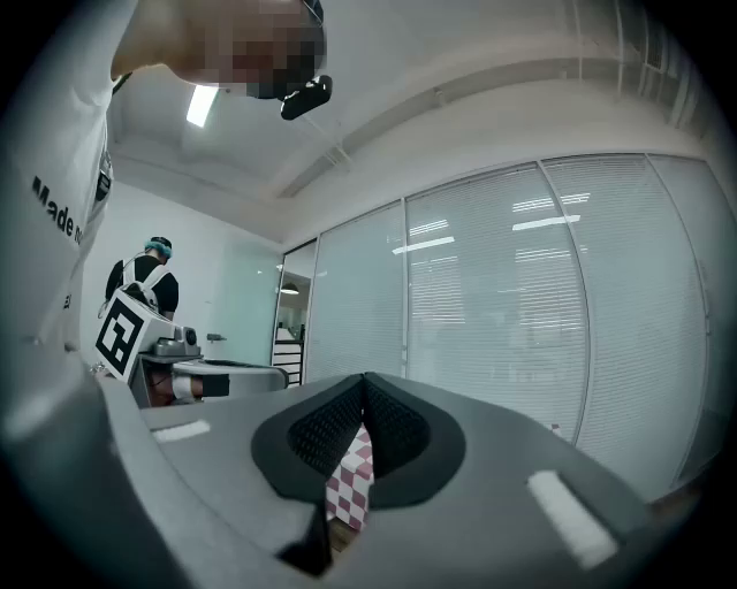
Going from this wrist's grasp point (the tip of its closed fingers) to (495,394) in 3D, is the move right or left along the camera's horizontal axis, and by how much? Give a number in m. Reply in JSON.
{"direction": "right", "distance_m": 0.765}

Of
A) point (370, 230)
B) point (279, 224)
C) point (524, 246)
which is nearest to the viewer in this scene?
point (524, 246)

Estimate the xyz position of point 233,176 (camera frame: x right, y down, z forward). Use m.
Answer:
(-2.355, -2.007, 2.246)

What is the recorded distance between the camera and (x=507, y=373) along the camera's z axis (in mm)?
803

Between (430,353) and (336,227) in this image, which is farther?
(336,227)

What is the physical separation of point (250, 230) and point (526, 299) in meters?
3.58

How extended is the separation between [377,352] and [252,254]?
248.8cm

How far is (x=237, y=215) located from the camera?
7.826ft

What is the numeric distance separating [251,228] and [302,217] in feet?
2.99

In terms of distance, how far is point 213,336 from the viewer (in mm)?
1974

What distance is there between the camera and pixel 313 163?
2359 mm

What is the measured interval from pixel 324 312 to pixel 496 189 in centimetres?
197.6

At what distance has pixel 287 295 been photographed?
2.83 m

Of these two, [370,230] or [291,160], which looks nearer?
[370,230]

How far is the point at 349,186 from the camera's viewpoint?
2.09 meters

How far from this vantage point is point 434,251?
1.26m

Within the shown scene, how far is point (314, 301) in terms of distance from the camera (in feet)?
6.66

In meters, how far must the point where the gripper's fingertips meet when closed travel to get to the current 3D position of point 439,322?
1.15

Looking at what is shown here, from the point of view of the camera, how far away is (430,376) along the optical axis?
3.535 ft

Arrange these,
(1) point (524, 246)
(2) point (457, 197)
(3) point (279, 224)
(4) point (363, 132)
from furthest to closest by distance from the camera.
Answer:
(3) point (279, 224)
(4) point (363, 132)
(2) point (457, 197)
(1) point (524, 246)

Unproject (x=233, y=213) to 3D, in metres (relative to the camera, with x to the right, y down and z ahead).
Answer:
(-2.246, -1.301, 2.323)

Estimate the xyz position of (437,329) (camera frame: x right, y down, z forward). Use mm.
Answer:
(469, 261, 1129)

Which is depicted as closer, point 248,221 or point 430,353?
point 430,353

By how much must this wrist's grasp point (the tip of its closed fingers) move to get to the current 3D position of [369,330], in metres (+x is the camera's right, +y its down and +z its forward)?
(0.013, 0.285, 1.361)

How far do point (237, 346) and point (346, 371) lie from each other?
1921mm

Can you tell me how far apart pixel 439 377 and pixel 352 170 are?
259.8 cm

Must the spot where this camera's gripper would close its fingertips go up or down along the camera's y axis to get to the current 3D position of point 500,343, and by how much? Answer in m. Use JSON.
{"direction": "down", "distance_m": 0.258}
